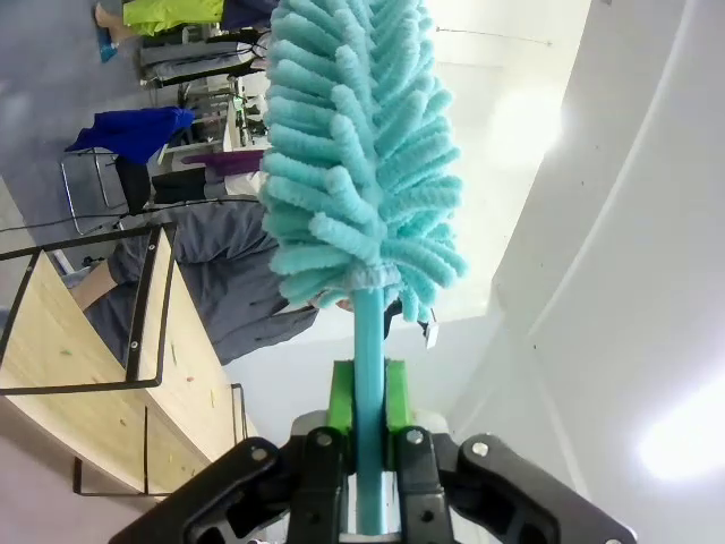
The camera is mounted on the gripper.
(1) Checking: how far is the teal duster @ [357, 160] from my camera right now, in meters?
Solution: Estimated at 0.117 meters.
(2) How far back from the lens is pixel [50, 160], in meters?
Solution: Maybe 1.794 meters.
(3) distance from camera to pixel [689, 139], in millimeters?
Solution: I'd say 1137 millimeters.
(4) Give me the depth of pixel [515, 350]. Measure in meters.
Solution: Somewhere near 2.448 meters.
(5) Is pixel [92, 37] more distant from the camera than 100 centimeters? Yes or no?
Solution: yes
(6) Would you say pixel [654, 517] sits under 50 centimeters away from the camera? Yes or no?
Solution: no
